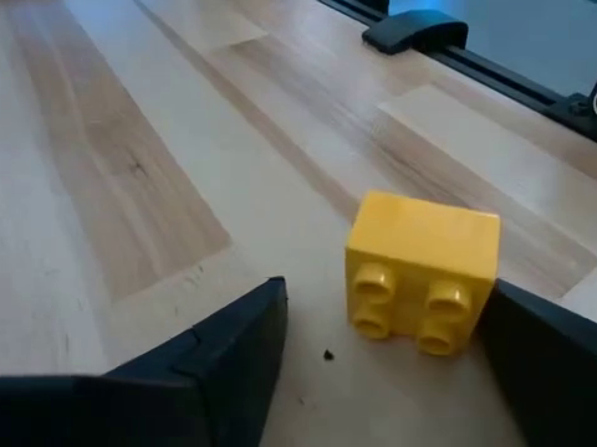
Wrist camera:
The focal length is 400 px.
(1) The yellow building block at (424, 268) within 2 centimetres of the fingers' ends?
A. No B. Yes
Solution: A. No
